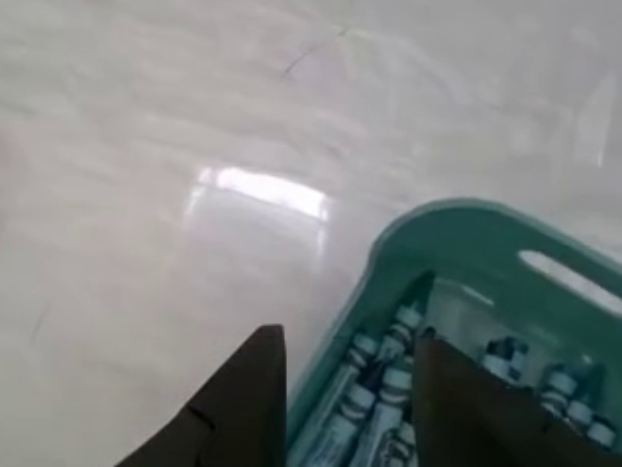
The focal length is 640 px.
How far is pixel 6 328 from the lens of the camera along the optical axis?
22.2 cm

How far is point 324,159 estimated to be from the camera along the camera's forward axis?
0.229 metres

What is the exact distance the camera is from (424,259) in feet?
0.641

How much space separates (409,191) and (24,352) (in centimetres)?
14.8

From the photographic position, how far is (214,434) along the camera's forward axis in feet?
0.223

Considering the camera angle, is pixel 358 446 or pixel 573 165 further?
pixel 573 165

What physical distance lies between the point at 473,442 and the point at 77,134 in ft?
0.665

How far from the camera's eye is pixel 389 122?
0.230 m

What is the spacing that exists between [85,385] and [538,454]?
0.610 feet

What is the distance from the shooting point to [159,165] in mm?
231

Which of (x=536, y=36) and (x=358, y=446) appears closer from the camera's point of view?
(x=358, y=446)

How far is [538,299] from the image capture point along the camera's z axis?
0.192 m

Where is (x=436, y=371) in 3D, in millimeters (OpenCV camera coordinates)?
(17, 19, 88)

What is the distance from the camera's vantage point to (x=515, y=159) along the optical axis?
0.225m

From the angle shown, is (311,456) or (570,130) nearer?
(311,456)

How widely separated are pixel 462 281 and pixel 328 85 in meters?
0.086

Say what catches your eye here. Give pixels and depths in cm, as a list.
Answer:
- teal basket (562,342): 20.1 cm

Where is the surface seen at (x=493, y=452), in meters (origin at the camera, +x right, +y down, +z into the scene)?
(0.020, 0.024, 0.069)
